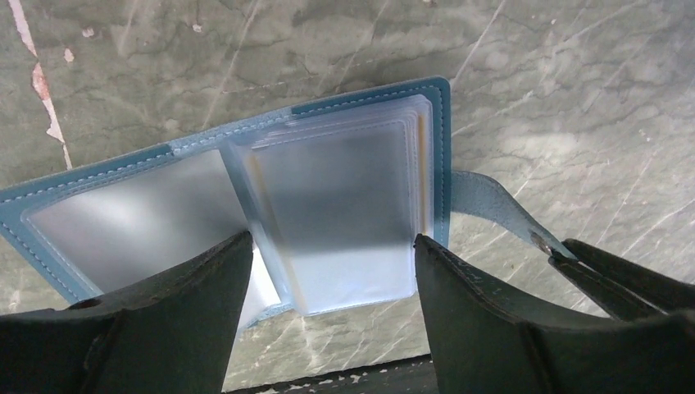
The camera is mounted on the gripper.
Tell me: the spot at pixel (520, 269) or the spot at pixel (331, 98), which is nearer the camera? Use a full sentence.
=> Between the spot at pixel (520, 269) and the spot at pixel (331, 98), the one closer to the camera is the spot at pixel (331, 98).
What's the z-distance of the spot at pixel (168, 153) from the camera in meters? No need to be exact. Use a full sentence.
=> The camera depth at the spot at pixel (168, 153) is 0.12 m.
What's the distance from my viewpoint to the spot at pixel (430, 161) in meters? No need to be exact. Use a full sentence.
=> In camera coordinates, the spot at pixel (430, 161) has a depth of 0.14 m.
